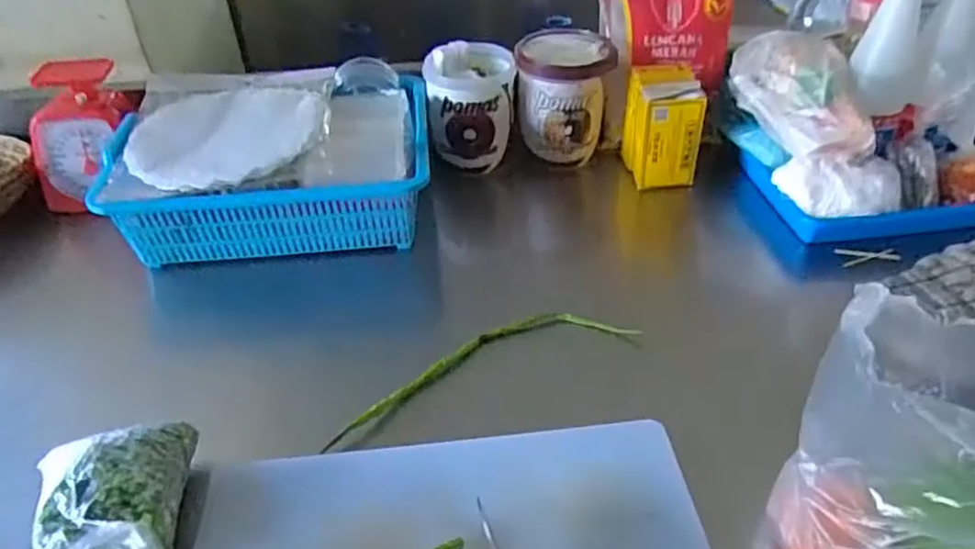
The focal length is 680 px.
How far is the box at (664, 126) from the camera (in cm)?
82.7
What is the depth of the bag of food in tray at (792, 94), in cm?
75.4
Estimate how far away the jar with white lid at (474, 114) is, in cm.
86.8
